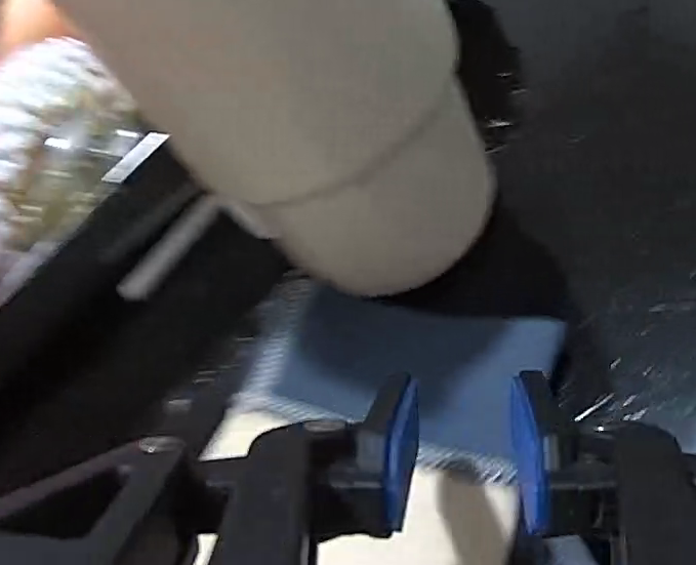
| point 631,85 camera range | 202 mm |
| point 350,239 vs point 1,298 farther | Point 1,298 |
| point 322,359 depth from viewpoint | 202 mm |
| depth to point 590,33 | 223 mm |
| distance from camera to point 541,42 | 230 mm |
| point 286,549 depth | 70 mm |
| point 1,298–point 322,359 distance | 103 mm |
